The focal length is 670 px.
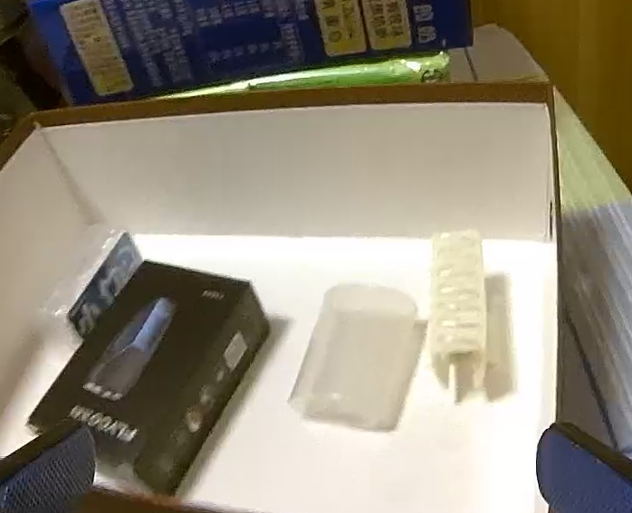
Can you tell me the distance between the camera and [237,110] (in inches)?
15.36

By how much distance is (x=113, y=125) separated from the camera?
0.421 meters

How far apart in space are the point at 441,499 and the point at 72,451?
233 mm

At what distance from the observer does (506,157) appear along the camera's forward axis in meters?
0.365

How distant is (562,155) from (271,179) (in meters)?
0.214

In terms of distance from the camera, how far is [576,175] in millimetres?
451

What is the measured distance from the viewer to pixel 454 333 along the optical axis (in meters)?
0.322

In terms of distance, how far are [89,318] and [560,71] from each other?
0.545m

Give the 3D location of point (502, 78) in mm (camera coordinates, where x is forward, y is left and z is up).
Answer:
(562, -162, 156)

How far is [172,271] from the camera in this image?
15.47 inches

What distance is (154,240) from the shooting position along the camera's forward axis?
1.601ft

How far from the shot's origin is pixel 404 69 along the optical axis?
0.416 metres

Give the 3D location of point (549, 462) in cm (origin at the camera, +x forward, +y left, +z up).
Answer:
(12.6, -4.7, -4.1)

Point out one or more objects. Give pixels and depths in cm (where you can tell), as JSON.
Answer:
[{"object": "black FLYCO box", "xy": [156, 364], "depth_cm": 34.5}, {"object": "clear plastic cap", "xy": [359, 364]}]

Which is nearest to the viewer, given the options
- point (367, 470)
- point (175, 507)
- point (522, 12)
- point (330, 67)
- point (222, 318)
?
point (175, 507)

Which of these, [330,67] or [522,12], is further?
[522,12]

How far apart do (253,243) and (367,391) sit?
0.153 meters

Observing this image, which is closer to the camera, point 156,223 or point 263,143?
point 263,143
